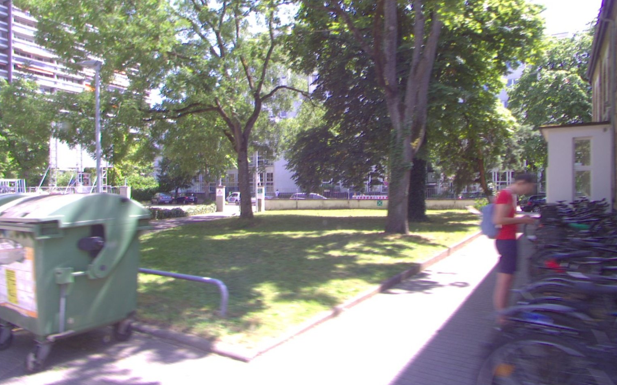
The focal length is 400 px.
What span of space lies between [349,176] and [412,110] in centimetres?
695

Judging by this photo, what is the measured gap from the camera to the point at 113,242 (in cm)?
372

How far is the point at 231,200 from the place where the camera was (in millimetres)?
50598

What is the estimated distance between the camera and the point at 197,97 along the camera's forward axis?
16.7m

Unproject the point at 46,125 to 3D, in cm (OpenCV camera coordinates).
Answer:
(-814, -200, 1245)

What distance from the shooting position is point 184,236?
479 inches

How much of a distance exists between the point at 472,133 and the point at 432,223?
5708 mm

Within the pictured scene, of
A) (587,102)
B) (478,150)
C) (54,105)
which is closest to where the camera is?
(54,105)

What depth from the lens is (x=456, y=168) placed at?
23.6 metres

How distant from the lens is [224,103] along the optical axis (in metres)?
18.4

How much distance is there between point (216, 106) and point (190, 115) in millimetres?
1894

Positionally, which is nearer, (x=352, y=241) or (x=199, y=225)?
(x=352, y=241)

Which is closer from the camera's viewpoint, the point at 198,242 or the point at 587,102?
the point at 198,242

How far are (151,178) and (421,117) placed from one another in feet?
229

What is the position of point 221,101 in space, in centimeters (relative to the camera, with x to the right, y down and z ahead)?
(-399, -403, 1838)

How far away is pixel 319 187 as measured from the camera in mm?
20842

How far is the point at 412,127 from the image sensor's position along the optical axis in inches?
438

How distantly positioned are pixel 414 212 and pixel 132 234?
15.2 metres

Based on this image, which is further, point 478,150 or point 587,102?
point 587,102

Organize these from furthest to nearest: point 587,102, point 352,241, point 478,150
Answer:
1. point 587,102
2. point 478,150
3. point 352,241

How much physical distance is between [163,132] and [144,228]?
592 inches

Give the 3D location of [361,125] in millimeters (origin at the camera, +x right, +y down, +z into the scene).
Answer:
(2954, -3564, 21998)

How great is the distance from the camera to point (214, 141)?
20079 mm
